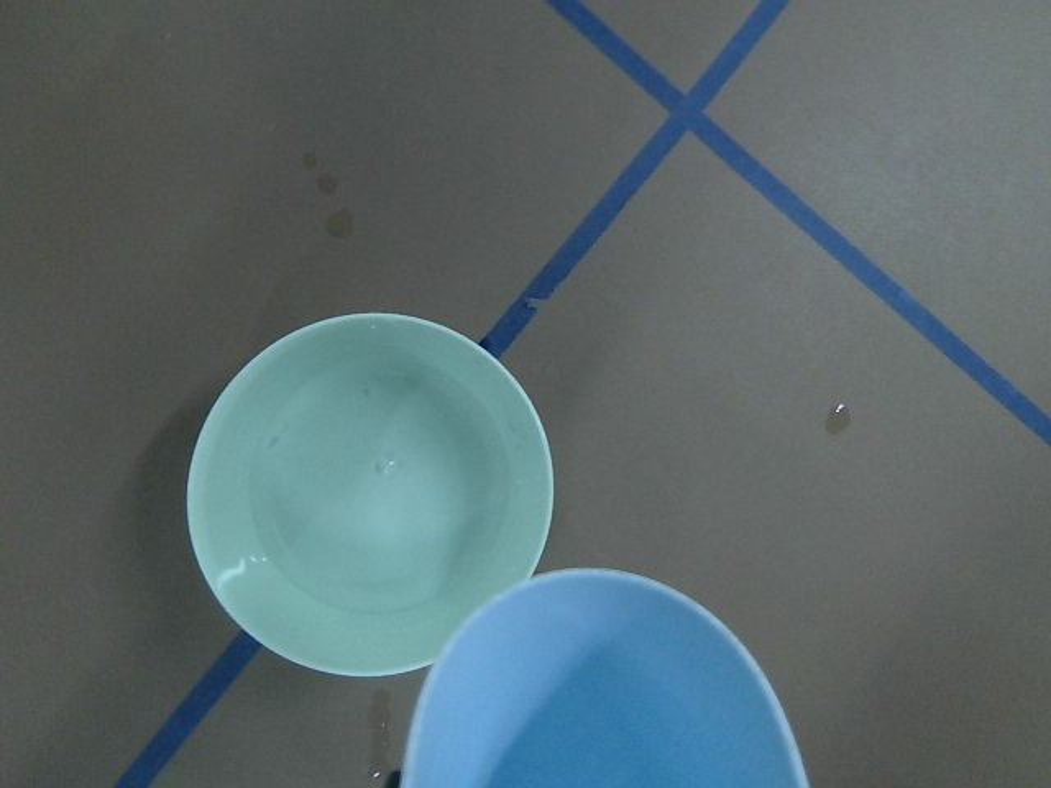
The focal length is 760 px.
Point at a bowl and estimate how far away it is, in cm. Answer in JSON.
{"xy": [370, 485], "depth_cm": 29.2}
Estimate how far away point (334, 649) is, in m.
0.256
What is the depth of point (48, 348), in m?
0.282
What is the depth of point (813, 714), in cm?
31.6
